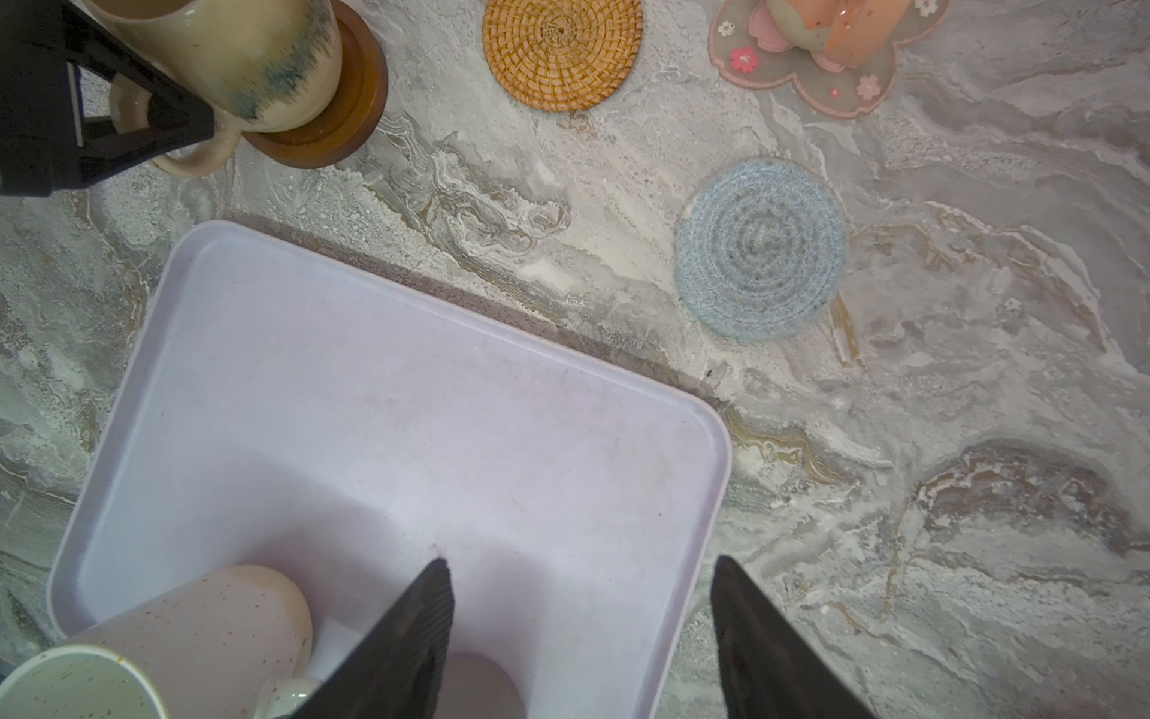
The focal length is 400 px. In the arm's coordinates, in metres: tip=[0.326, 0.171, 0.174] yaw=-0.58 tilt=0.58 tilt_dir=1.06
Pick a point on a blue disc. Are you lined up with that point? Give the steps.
Blue disc: pixel (762, 250)
Where the gripper would land: (588, 470)
Offset right in the picture ≈ 0.108 m
Offset up in the picture ≈ 0.128 m
Picture right, in the arm's axes = (cos(yaw), sin(yaw)) = (cos(-0.58), sin(-0.58)) = (0.836, -0.548)
Picture up, in the arm's axes = (-sin(yaw), cos(yaw)) = (0.548, 0.836)
Move = offset right × picture right + offset up × picture up = 0.108 × (0.836, -0.548) + 0.128 × (0.548, 0.836) = (0.160, 0.048) m
New position = tip + move = (0.326, 0.171) + (0.160, 0.048) = (0.486, 0.219) m
Distance to move = √(0.160² + 0.048²) = 0.167 m
Lined up (within 0.02 m)? 0.167 ≥ 0.02, so no
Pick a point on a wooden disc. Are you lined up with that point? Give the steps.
Wooden disc: pixel (354, 106)
Where the gripper would land: (588, 470)
Offset right in the picture ≈ -0.157 m
Offset up in the picture ≈ 0.220 m
Picture right, in the arm's axes = (cos(yaw), sin(yaw)) = (cos(-0.58), sin(-0.58)) = (0.836, -0.548)
Picture up, in the arm's axes = (-sin(yaw), cos(yaw)) = (0.548, 0.836)
Move = offset right × picture right + offset up × picture up = -0.157 × (0.836, -0.548) + 0.220 × (0.548, 0.836) = (-0.011, 0.270) m
New position = tip + move = (0.326, 0.171) + (-0.011, 0.270) = (0.315, 0.441) m
Distance to move = √((-0.011)² + 0.270²) = 0.270 m
Lined up (within 0.02 m)? 0.270 ≥ 0.02, so no
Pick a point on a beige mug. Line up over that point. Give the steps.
Beige mug: pixel (250, 55)
Where the gripper would land: (588, 470)
Offset right in the picture ≈ -0.167 m
Offset up in the picture ≈ 0.194 m
Picture right, in the arm's axes = (cos(yaw), sin(yaw)) = (cos(-0.58), sin(-0.58)) = (0.836, -0.548)
Picture up, in the arm's axes = (-sin(yaw), cos(yaw)) = (0.548, 0.836)
Move = offset right × picture right + offset up × picture up = -0.167 × (0.836, -0.548) + 0.194 × (0.548, 0.836) = (-0.033, 0.254) m
New position = tip + move = (0.326, 0.171) + (-0.033, 0.254) = (0.293, 0.425) m
Distance to move = √((-0.033)² + 0.254²) = 0.256 m
Already lined up (within 0.02 m)? 0.256 ≥ 0.02, so no
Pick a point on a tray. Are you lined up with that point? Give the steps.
Tray: pixel (372, 372)
Where the gripper would land: (588, 470)
Offset right in the picture ≈ -0.142 m
Offset up in the picture ≈ 0.055 m
Picture right, in the arm's axes = (cos(yaw), sin(yaw)) = (cos(-0.58), sin(-0.58)) = (0.836, -0.548)
Picture up, in the arm's axes = (-sin(yaw), cos(yaw)) = (0.548, 0.836)
Move = offset right × picture right + offset up × picture up = -0.142 × (0.836, -0.548) + 0.055 × (0.548, 0.836) = (-0.089, 0.124) m
New position = tip + move = (0.326, 0.171) + (-0.089, 0.124) = (0.237, 0.295) m
Distance to move = √((-0.089)² + 0.124²) = 0.153 m
Lined up (within 0.02 m)? 0.153 ≥ 0.02, so no
